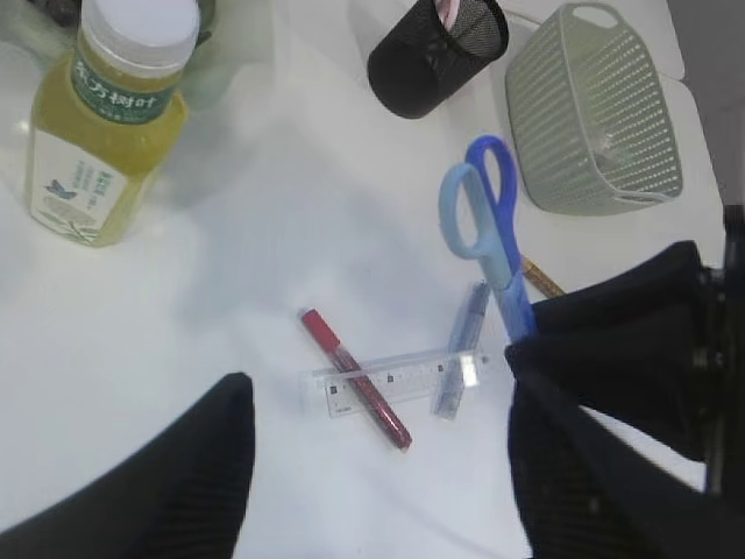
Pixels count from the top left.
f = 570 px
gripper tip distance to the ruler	34.5 cm
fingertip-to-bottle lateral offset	11.5 cm to the left
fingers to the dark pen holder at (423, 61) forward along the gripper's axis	40.6 cm
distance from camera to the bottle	24.4 cm
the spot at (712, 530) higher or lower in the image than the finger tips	lower
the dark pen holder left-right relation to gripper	right
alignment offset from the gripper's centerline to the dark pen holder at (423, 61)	3.6 cm to the right and 5.5 cm up
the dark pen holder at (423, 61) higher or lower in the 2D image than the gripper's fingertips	higher
